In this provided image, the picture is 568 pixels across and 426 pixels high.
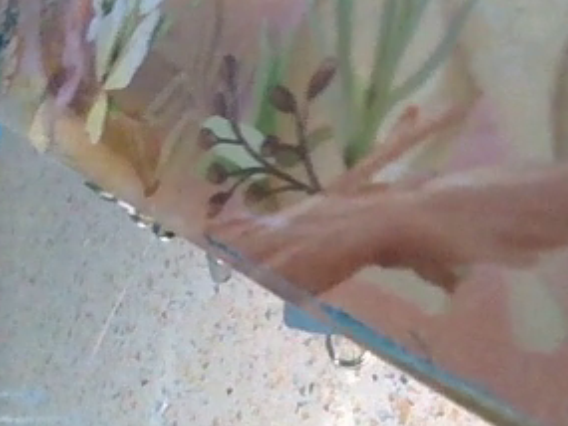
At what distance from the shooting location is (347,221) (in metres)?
0.075

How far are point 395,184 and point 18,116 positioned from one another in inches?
4.67

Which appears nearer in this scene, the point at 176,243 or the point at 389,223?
the point at 389,223

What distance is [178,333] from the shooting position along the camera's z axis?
0.278 m

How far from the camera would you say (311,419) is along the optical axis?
0.205 m

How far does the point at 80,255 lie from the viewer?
0.377 meters

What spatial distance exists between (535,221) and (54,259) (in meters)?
0.374

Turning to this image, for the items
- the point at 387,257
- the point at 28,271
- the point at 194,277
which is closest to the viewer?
the point at 387,257

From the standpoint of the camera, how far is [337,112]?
0.257 ft

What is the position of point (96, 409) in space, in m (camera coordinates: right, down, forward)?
(-0.074, 0.079, 0.324)

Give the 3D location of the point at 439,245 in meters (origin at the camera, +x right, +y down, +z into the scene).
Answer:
(0.013, 0.003, 0.065)

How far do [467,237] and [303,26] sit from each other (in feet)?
0.113

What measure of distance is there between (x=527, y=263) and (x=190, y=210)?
52 mm

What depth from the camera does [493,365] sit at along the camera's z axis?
0.060 m

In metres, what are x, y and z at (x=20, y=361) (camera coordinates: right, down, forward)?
(-0.134, 0.076, 0.418)

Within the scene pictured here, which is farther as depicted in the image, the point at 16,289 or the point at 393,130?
the point at 16,289

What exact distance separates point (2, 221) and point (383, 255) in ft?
1.558

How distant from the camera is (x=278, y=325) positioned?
0.746ft

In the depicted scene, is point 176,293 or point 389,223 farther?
point 176,293

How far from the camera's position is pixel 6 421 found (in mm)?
416

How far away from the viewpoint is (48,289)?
40.6cm

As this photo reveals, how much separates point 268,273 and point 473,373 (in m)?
0.029

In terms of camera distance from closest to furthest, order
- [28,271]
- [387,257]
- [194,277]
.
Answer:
[387,257]
[194,277]
[28,271]
